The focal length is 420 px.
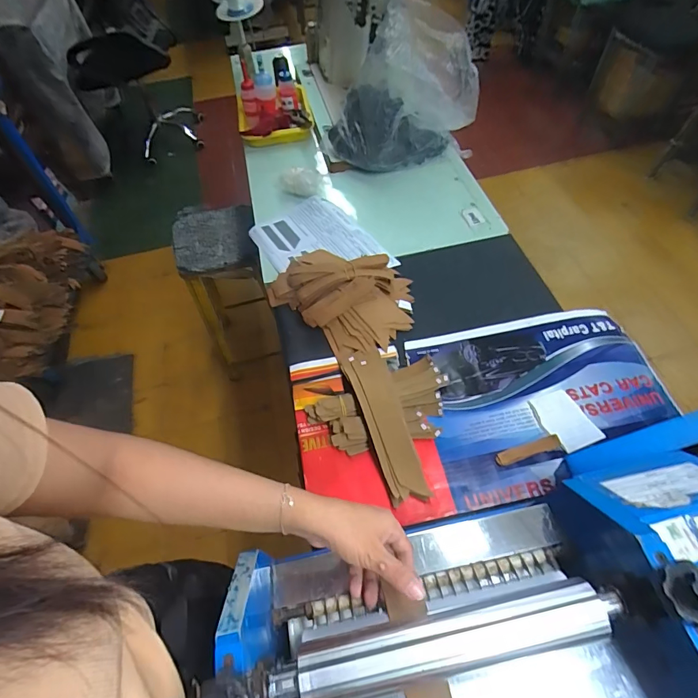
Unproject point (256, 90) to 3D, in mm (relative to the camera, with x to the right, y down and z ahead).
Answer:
(-244, -683, 1098)

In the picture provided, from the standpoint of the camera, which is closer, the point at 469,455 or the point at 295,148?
the point at 469,455

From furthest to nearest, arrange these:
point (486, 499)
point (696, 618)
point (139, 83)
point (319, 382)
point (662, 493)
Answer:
point (139, 83), point (319, 382), point (486, 499), point (662, 493), point (696, 618)

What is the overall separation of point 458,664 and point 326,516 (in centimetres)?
16.0

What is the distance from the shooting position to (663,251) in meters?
1.752

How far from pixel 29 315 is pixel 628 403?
173.1 cm

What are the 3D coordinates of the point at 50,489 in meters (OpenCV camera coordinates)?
(-0.250, 0.117, 0.348)

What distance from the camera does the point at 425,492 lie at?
57.8cm

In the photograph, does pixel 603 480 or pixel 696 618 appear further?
pixel 603 480

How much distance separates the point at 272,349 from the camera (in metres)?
1.494

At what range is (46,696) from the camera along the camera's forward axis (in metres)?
0.194

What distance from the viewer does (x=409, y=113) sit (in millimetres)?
918

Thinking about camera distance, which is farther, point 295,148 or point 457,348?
point 295,148

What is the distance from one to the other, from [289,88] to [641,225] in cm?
158.9

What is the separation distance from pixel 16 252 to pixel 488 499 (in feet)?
5.814

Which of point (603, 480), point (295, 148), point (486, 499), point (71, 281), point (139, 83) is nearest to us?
point (603, 480)

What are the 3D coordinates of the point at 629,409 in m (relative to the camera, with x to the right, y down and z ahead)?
(0.432, 0.093, 0.643)

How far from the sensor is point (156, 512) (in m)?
0.383

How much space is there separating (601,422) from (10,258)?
186.6 centimetres

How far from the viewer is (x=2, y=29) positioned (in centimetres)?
165.2

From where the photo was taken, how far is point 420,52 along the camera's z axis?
89.6 centimetres

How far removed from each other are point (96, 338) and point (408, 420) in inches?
63.85

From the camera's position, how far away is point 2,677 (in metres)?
0.183
